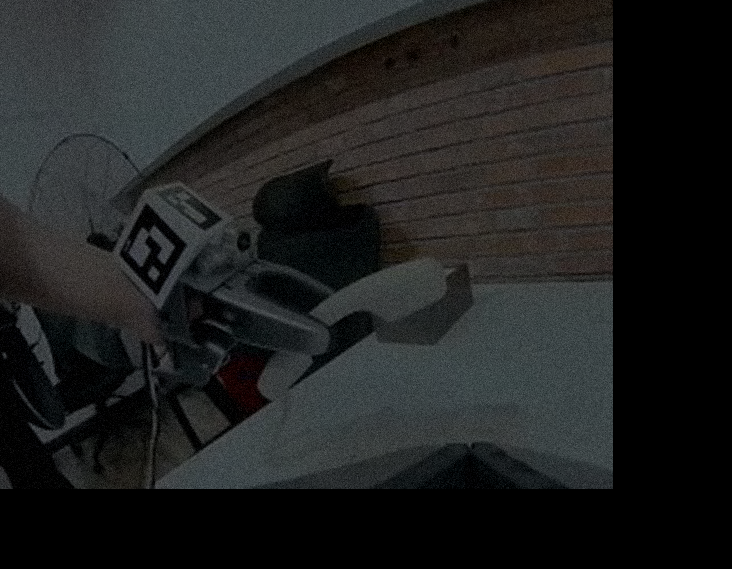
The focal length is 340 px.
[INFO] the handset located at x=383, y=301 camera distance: 262 millimetres
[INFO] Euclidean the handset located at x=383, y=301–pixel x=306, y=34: 946 millimetres
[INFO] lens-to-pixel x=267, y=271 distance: 350 millimetres
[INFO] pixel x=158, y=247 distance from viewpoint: 286 millimetres
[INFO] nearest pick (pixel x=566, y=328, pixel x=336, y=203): Pixel x=566, y=328
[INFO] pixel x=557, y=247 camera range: 659 millimetres
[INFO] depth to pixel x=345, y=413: 462 millimetres
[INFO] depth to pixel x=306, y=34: 959 millimetres
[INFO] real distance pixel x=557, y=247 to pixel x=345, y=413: 614 millimetres
